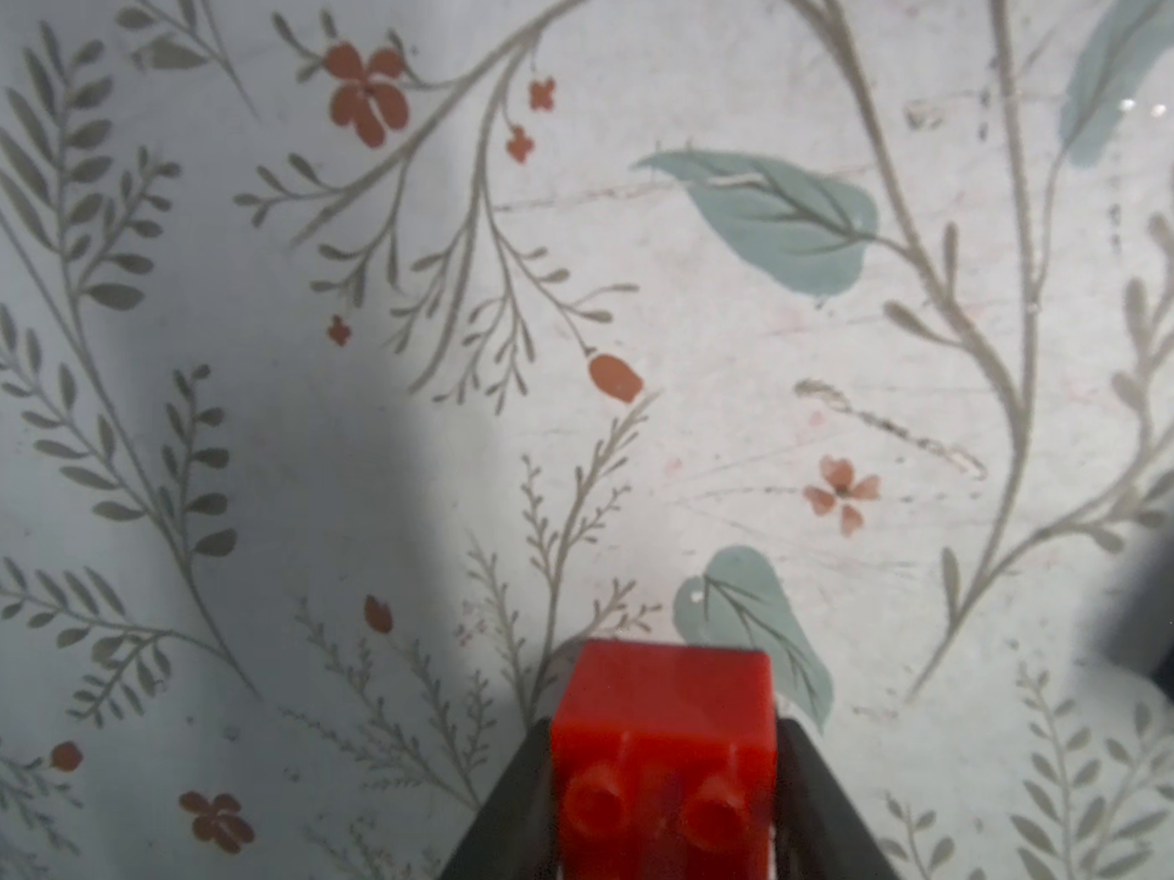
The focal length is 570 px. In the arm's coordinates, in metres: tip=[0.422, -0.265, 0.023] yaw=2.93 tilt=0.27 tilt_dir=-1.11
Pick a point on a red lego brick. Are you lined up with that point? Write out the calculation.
Red lego brick: pixel (664, 763)
Going straight down, the gripper lands at: (660, 745)
Offset right in the picture ≈ 0.002 m
Offset up in the picture ≈ 0.010 m (measured in the arm's xy plane; from this camera angle, the point appears below the landing spot)
Picture right, in the arm's axes = (cos(yaw), sin(yaw)) = (cos(2.93), sin(2.93)) = (-0.978, 0.210)
Picture up, in the arm's axes = (-sin(yaw), cos(yaw)) = (-0.210, -0.978)
Move = offset right · picture right + offset up · picture up = 0.002 · (-0.978, 0.210) + 0.010 · (-0.210, -0.978) = (-0.004, -0.009) m
Target = tip + move = (0.422, -0.265) + (-0.004, -0.009) = (0.418, -0.274) m
Distance to move = √((-0.004)² + (-0.009)²) = 0.010 m
Lined up (within 0.02 m)? 0.010 < 0.02, so yes
